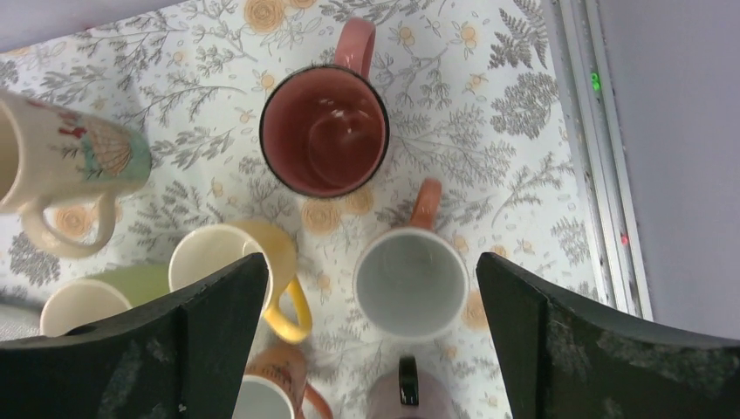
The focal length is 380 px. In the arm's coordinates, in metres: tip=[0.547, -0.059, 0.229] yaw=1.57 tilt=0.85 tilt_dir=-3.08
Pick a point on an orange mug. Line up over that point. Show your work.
Orange mug: pixel (276, 388)
Going straight down, the gripper lands at: (385, 235)
Gap right in the picture ~ -0.088 m
Gap up in the picture ~ -0.122 m
Picture right, in the arm's axes = (cos(yaw), sin(yaw)) = (cos(1.57), sin(1.57)) = (0.001, 1.000)
Picture up, in the arm's axes = (-sin(yaw), cos(yaw)) = (-1.000, 0.001)
Move = gap right * picture right + gap up * picture up = -0.088 * (0.001, 1.000) + (-0.122) * (-1.000, 0.001) = (0.122, -0.088) m
New position = tip + move = (0.547, -0.059) + (0.122, -0.088) = (0.669, -0.147) m
Length of the move = sqrt(0.122**2 + (-0.088)**2) = 0.150 m
Lined up already (within 0.02 m)? 0.150 >= 0.02, so no
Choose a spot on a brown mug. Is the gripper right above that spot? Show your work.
Brown mug: pixel (407, 394)
Going straight down, the gripper lands at: (385, 235)
Gap right in the picture ~ 0.014 m
Gap up in the picture ~ -0.131 m
Picture right, in the arm's axes = (cos(yaw), sin(yaw)) = (cos(1.57), sin(1.57)) = (0.001, 1.000)
Picture up, in the arm's axes = (-sin(yaw), cos(yaw)) = (-1.000, 0.001)
Move = gap right * picture right + gap up * picture up = 0.014 * (0.001, 1.000) + (-0.131) * (-1.000, 0.001) = (0.131, 0.014) m
New position = tip + move = (0.547, -0.059) + (0.131, 0.014) = (0.678, -0.045) m
Length of the move = sqrt(0.131**2 + 0.014**2) = 0.132 m
Lined up (within 0.02 m)? 0.132 >= 0.02, so no
